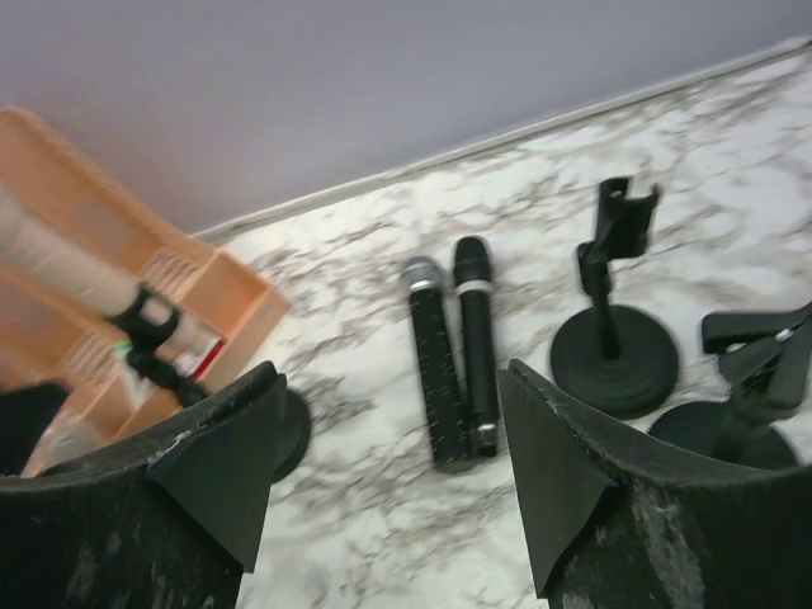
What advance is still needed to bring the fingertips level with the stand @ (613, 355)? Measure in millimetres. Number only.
166
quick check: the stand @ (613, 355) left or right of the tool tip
right
